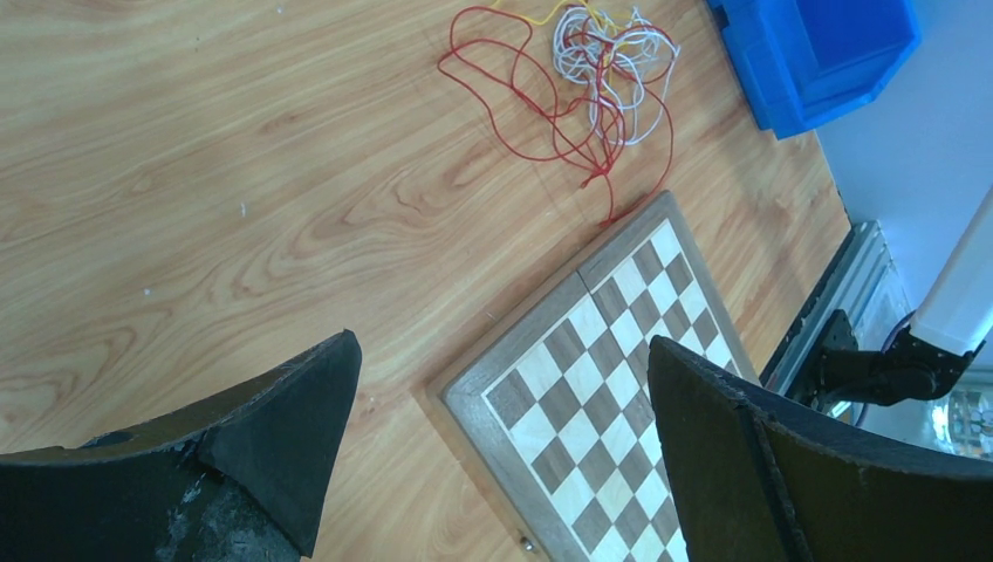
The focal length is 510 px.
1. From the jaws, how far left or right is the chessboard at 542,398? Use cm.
right 2.7
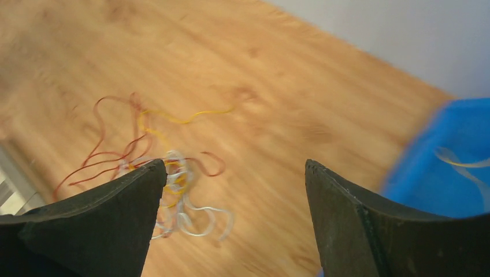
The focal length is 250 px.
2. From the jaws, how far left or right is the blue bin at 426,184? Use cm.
right 22.2
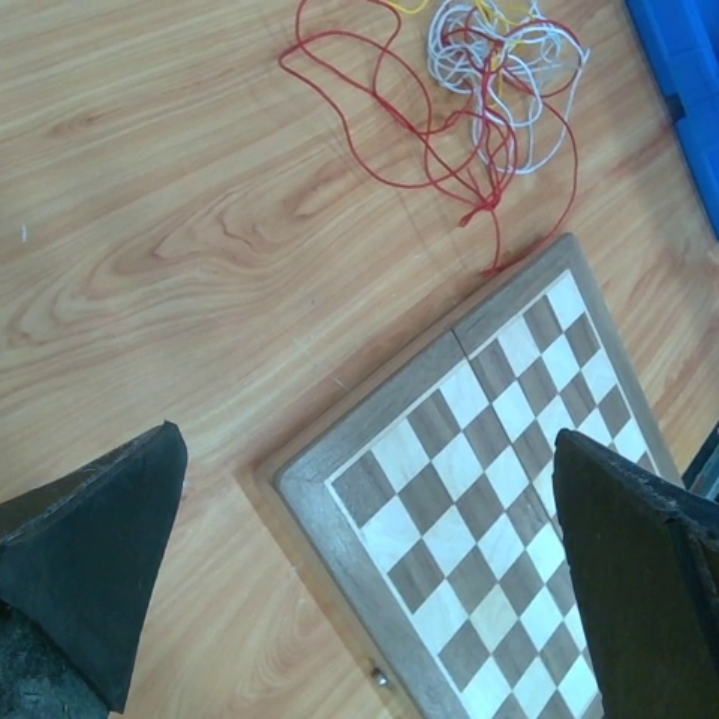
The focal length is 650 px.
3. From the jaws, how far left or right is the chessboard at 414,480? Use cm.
right 2.5
